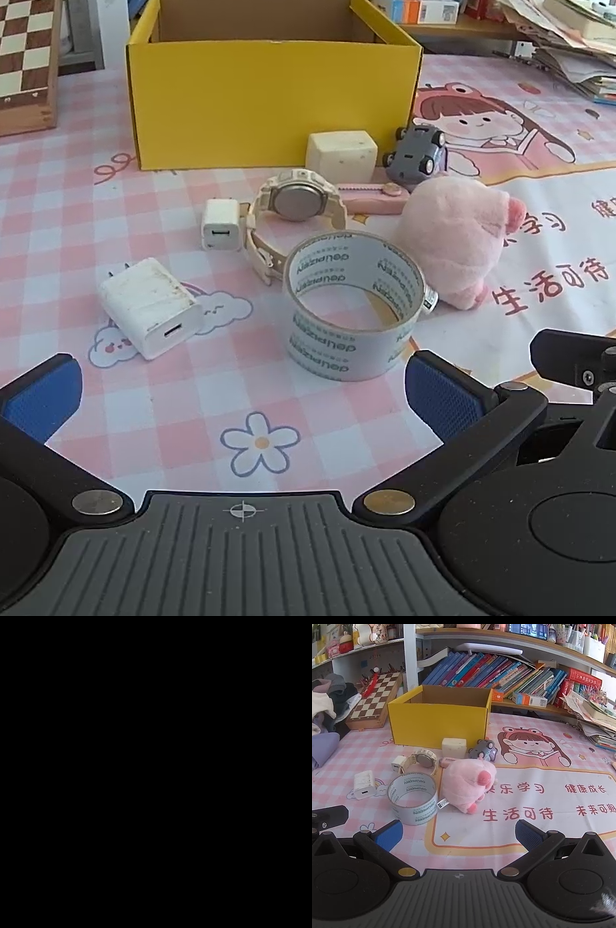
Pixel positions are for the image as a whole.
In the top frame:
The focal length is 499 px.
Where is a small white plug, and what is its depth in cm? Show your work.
Pixel: (221, 226)
Endpoints: (222, 198), (222, 250)
Apparent span = 250 − 198 = 52 px
Real span ≈ 3.7 cm
Distance = focal length × real span ÷ apparent span = 499 × 3.7 ÷ 52 = 35.5 cm
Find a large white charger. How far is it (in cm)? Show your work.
Pixel: (150, 306)
Endpoints: (123, 271), (180, 342)
Apparent span = √((180 − 123)² + (342 − 271)²) = 91 px
Real span ≈ 5.6 cm
Distance = focal length × real span ÷ apparent span = 499 × 5.6 ÷ 91 = 30.7 cm
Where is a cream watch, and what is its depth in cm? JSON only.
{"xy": [294, 202], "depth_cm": 36.4}
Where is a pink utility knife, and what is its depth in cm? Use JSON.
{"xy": [370, 199], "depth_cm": 38.4}
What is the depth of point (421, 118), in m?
0.53
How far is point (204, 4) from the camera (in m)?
0.53
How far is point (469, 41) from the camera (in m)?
0.76
